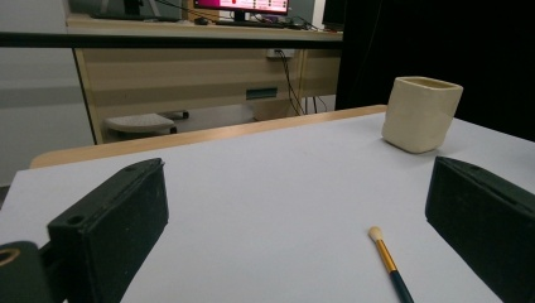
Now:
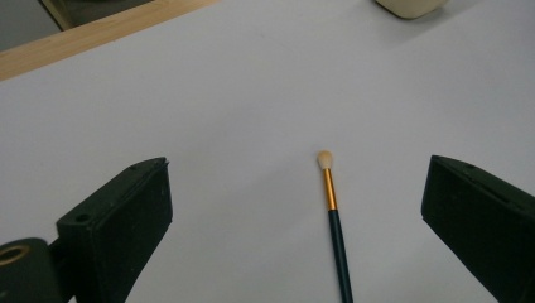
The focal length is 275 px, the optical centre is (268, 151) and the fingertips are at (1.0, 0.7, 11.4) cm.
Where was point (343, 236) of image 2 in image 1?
[409, 295]
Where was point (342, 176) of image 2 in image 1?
[394, 247]
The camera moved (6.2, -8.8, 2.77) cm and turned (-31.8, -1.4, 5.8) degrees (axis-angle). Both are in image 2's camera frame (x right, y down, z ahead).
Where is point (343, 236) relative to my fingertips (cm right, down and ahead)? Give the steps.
Match in image 1: (409, 295)
Lens distortion: small
With the camera's turn undone = (409, 295) rotated by (31.8, 1.4, -5.8) degrees = (408, 118)
Parallax in y = 118 − 236 = -118 px
Pixels from centre = 118 − 151 = -33 px
Depth = (focal length × move down − pixels from centre × move ahead) ÷ parallax = (275 × (-8.8) − (-33) × 2.77) ÷ (-118) = (-2420 − (-91.41)) ÷ (-118) = -2328.59 ÷ (-118) = 19.7 cm
Right of the camera = (x − centre x) × depth ÷ focal length = (343 − 268) × 19.7 ÷ 275 = 5.4 cm
Down from the camera = (y − centre y) × depth ÷ focal length = (236 − 151) × 19.7 ÷ 275 = 6.1 cm
Offset = (right, down, depth) − fingertips = (5.4, 6.1, 19.7) − (1.0, 0.7, 11.4) = (4.4, 5.4, 8.3) cm
Between the fingers? no
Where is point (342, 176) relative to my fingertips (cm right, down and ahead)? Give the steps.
Match in image 1: (394, 247)
Lens distortion: small
With the camera's turn undone = (394, 247) rotated by (31.8, 1.4, -5.8) degrees = (401, 77)
Parallax in y = 77 − 176 = -99 px
Pixels from centre = 77 − 151 = -74 px
Depth = (focal length × move down − pixels from centre × move ahead) ÷ parallax = (275 × (-8.8) − (-74) × 2.77) ÷ (-99) = (-2420 − (-204.98)) ÷ (-99) = -2215.02 ÷ (-99) = 22.4 cm
Right of the camera = (x − centre x) × depth ÷ focal length = (342 − 268) × 22.4 ÷ 275 = 6.0 cm
Down from the camera = (y − centre y) × depth ÷ focal length = (176 − 151) × 22.4 ÷ 275 = 2.0 cm
Offset = (right, down, depth) − fingertips = (6.0, 2.0, 22.4) − (1.0, 0.7, 11.4) = (5.0, 1.3, 11.0) cm
Between the fingers? no
